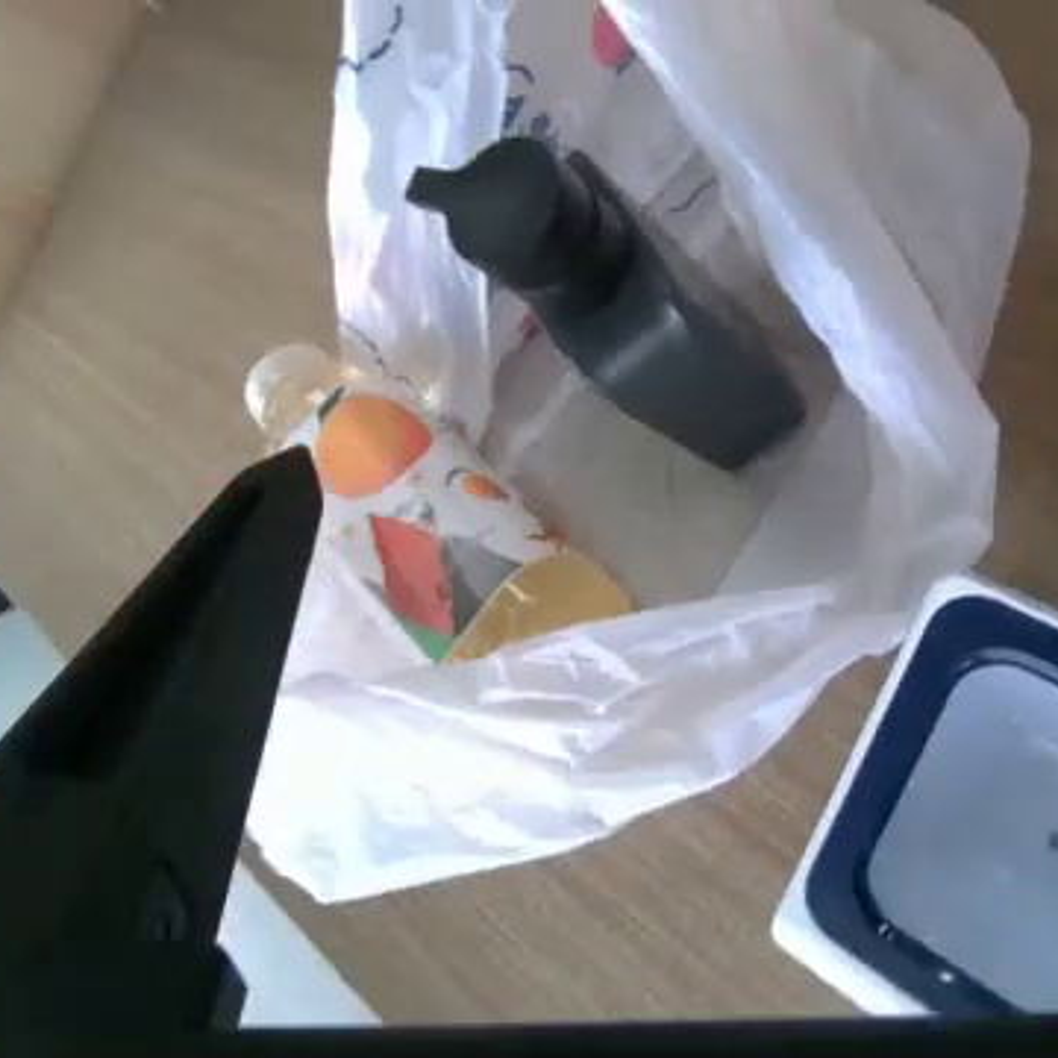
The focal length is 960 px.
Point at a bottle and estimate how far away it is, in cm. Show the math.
Position in the image: (477, 577)
Edge pixels: (359, 579), (475, 455)
Size in pixels = sqrt((475 - 359)^2 + (579 - 455)^2) = 170 px
Actual size ≈ 5.6 cm
Distance from the camera = focal length * actual size / size in pixels = 960 * 5.6 / 170 = 31.6 cm
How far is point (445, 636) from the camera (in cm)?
29.3
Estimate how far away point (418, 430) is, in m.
0.319
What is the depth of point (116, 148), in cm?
51.8
